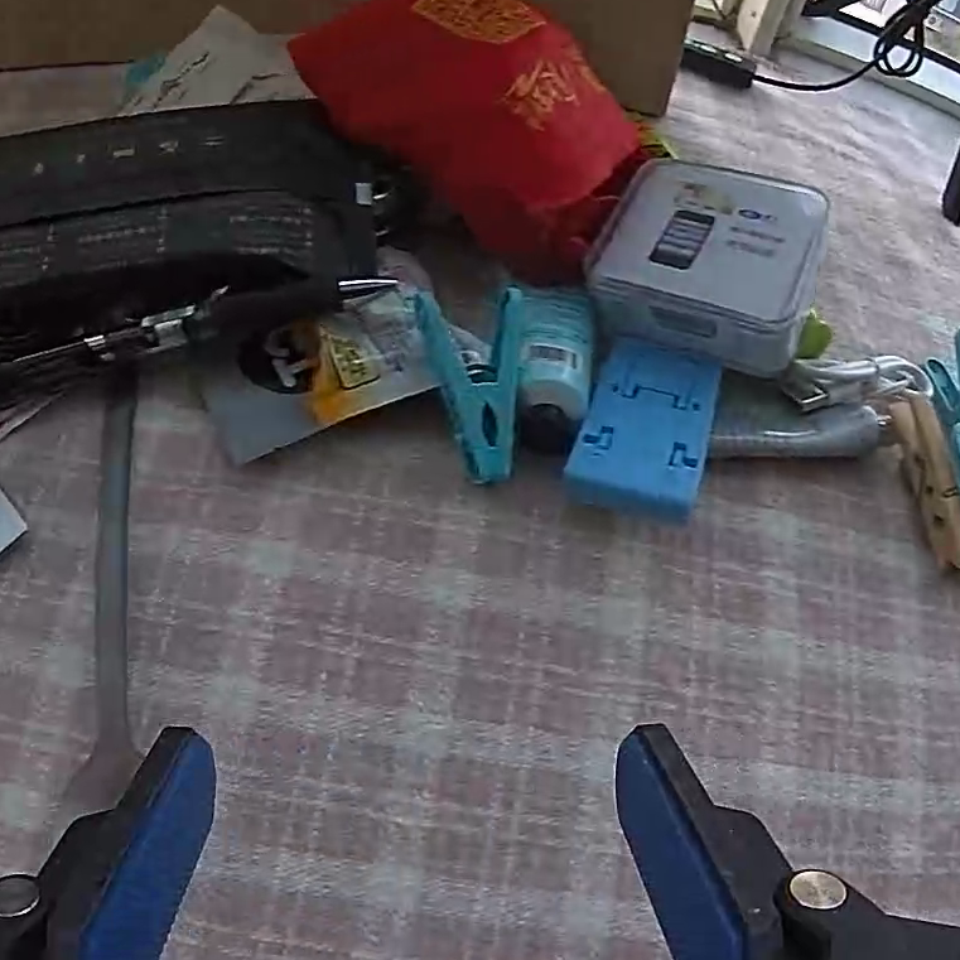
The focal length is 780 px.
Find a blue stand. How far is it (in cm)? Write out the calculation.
Pixel: (641, 437)
Endpoints: (588, 416), (708, 448)
Size in the image = sqrt((708 - 588)**2 + (448 - 416)**2) = 124 px
Actual size ~ 3.6 cm
Distance = focal length * actual size / size in the image = 780 * 3.6 / 124 = 22.6 cm
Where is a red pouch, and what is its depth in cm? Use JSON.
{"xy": [471, 83], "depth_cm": 20.9}
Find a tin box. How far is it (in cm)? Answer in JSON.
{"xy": [710, 260], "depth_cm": 21.3}
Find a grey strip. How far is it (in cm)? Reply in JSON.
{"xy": [114, 588], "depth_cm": 19.6}
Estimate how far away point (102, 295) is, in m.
0.208
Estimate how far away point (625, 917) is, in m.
0.169
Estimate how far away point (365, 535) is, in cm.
20.9
